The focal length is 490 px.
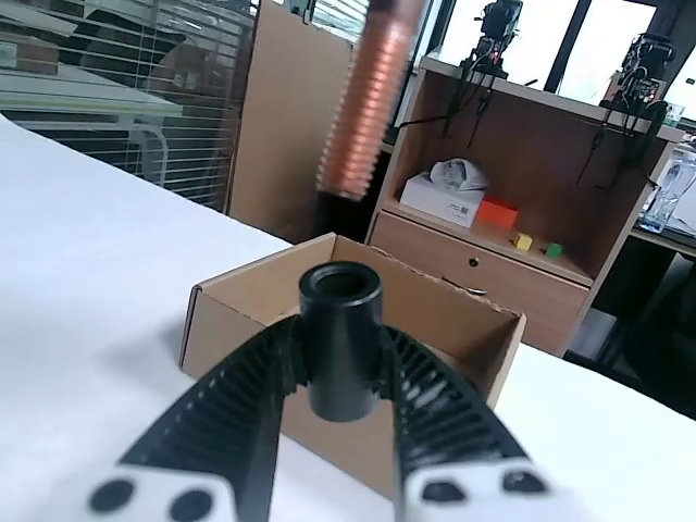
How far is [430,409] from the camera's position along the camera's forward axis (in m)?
0.097

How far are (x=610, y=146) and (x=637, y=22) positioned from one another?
0.852 m

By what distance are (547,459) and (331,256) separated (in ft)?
0.789

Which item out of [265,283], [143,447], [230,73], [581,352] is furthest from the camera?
[581,352]

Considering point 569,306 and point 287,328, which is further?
point 569,306

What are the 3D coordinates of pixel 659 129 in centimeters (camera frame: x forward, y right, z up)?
(136.9, 84.1, 36.6)

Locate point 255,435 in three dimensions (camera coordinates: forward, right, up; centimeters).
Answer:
(9.0, -1.9, -3.2)

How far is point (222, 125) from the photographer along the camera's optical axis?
147.0 cm

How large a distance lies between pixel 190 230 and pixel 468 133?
1.395m

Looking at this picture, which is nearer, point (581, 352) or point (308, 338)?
point (308, 338)

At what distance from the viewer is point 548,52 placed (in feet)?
7.035

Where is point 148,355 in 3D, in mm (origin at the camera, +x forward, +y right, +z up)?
(309, -131, -59)

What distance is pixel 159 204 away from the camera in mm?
517

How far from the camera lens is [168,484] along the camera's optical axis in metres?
0.074

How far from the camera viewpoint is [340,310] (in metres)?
0.117

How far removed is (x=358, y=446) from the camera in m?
0.247

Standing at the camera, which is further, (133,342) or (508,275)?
(508,275)

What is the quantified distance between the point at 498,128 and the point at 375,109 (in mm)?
1704

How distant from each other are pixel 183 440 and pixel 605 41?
2455 millimetres

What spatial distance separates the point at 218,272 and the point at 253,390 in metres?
0.340

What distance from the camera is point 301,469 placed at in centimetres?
25.0

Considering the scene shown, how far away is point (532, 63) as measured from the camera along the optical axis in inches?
85.72

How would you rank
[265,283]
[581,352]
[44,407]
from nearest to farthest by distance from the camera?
1. [44,407]
2. [265,283]
3. [581,352]
